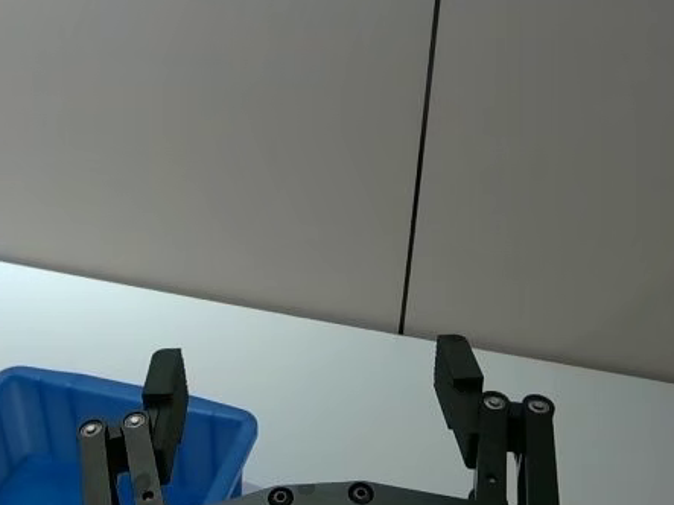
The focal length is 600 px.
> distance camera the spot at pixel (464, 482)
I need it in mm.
Looks like 429 mm.
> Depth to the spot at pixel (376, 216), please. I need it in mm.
544 mm.
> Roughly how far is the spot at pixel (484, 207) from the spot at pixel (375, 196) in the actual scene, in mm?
Roughly 94 mm in a straight line.
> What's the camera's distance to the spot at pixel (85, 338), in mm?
It's 537 mm away.
